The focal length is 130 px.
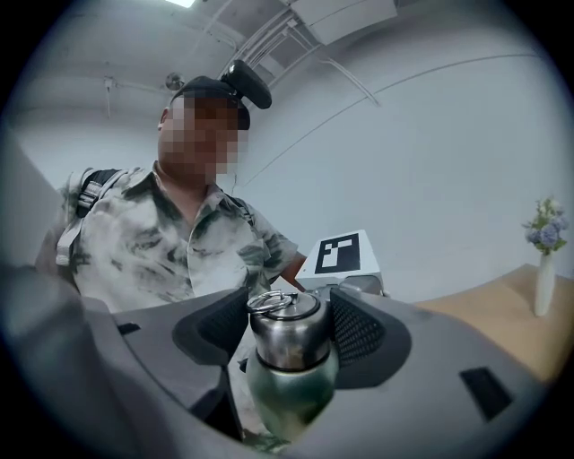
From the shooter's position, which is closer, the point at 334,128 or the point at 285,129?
the point at 334,128

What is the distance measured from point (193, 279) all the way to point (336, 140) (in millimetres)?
1191

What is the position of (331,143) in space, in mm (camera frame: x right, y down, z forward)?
(337, -652, 964)

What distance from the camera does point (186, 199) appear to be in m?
0.22

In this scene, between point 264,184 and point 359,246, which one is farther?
point 264,184

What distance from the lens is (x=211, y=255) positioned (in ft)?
0.70

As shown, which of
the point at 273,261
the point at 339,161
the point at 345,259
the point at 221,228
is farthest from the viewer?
the point at 339,161

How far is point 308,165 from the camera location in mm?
1096

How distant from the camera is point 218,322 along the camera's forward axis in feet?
0.19

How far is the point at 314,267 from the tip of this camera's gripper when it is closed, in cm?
6.3

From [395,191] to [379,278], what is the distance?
2.803 ft

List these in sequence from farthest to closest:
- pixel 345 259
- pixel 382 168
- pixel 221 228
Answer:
pixel 382 168
pixel 221 228
pixel 345 259

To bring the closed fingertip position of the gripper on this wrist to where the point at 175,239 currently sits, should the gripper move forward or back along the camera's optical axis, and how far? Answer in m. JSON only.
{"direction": "forward", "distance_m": 0.064}

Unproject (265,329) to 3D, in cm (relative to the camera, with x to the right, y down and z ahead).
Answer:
(-1.4, 6.4, 7.0)

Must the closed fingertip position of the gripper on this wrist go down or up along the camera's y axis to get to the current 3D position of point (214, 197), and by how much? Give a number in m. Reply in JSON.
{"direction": "up", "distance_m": 0.110}

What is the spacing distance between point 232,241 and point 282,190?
42.93 inches

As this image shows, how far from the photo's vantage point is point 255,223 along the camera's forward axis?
0.33 metres

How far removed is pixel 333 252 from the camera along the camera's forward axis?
160 mm

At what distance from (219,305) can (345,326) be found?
0.07 meters

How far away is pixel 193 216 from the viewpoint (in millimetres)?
219

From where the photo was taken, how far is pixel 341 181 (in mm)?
928

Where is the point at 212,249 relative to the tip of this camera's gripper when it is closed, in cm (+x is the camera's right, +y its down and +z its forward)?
(-12.9, -1.0, 11.2)

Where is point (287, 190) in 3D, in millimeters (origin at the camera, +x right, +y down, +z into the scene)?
(-16, -326, 1243)

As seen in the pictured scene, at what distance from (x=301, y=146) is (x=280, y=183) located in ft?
1.32

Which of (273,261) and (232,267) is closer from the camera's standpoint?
(232,267)

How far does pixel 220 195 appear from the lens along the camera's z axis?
0.27m

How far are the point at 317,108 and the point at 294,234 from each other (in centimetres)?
119.8
